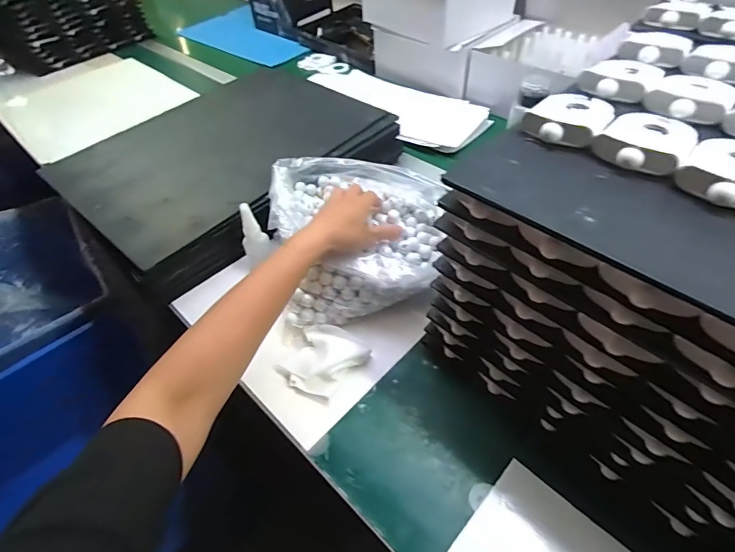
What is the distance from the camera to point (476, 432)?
42.2 centimetres

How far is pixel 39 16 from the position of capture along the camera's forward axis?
1.05 m

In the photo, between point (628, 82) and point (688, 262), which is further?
point (628, 82)

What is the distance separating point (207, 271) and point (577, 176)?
0.47 m

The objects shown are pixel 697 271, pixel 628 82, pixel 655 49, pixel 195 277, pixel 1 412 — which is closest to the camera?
pixel 697 271

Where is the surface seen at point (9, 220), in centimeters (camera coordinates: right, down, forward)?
(-105.0, -16.0, 116.6)

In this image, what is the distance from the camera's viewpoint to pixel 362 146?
0.70m

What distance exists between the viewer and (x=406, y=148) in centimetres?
75.6

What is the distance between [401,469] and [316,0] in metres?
1.21

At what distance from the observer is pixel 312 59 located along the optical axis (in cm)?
106.7

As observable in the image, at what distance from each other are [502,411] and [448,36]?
0.68 m

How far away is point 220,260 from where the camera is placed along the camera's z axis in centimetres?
57.9

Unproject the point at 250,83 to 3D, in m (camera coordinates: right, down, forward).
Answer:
(-0.257, -0.418, 0.889)

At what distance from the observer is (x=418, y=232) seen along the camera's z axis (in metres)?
0.55

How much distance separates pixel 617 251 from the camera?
0.26 m

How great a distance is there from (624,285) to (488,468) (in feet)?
0.76

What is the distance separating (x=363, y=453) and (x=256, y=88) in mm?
799

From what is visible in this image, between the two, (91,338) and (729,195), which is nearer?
(729,195)

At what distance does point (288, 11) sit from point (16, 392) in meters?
1.10

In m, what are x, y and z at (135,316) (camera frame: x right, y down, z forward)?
(-0.527, 0.092, 0.912)

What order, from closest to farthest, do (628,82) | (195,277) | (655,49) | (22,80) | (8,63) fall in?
(628,82)
(655,49)
(195,277)
(22,80)
(8,63)

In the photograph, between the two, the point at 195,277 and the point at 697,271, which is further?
the point at 195,277

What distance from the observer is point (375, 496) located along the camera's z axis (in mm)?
389
